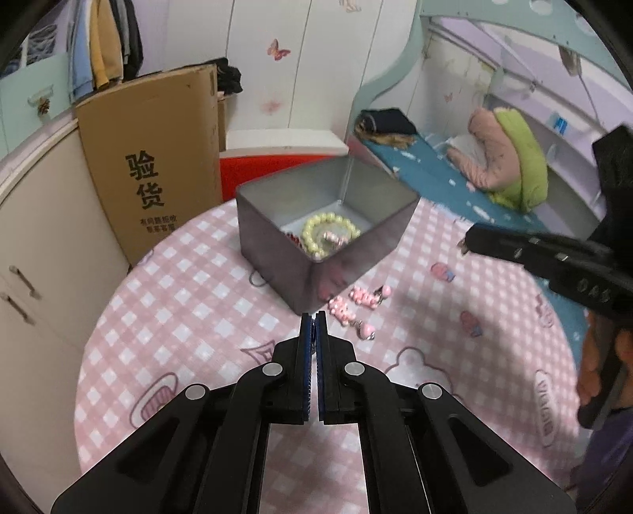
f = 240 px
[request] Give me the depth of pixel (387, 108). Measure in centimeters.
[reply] 125 cm
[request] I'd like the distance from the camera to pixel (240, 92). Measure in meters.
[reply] 0.98 m
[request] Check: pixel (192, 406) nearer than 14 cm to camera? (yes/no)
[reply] Yes
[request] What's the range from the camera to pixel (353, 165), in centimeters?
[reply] 25 cm
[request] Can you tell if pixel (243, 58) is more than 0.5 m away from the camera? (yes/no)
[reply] Yes
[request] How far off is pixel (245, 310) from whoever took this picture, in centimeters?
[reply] 19 cm
